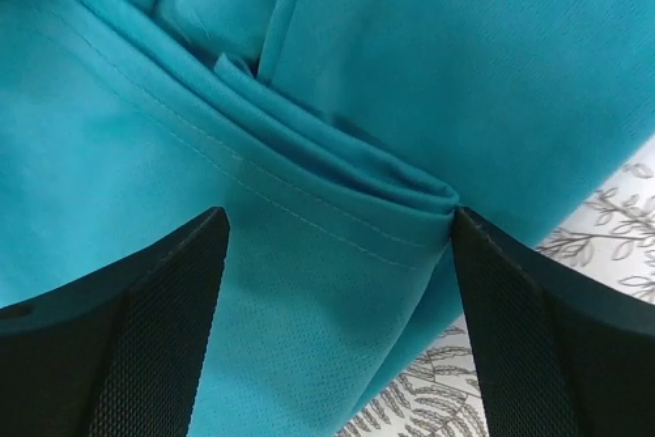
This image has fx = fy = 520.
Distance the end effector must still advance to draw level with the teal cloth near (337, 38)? 3.0 centimetres.
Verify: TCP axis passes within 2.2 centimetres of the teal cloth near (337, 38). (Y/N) N.
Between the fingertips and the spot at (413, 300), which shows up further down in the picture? The spot at (413, 300).
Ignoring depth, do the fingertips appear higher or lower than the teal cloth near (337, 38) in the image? Lower.
